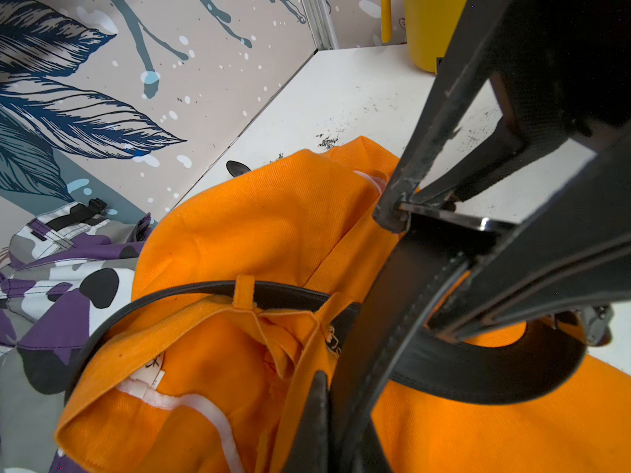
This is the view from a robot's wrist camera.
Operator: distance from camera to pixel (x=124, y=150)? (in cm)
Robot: about 45.5 cm
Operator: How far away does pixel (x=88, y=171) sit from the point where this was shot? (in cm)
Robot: about 43.0 cm
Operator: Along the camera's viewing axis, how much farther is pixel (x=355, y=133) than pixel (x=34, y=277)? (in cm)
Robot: about 12.0 cm
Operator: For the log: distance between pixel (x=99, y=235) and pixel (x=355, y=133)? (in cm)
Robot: about 40.8 cm
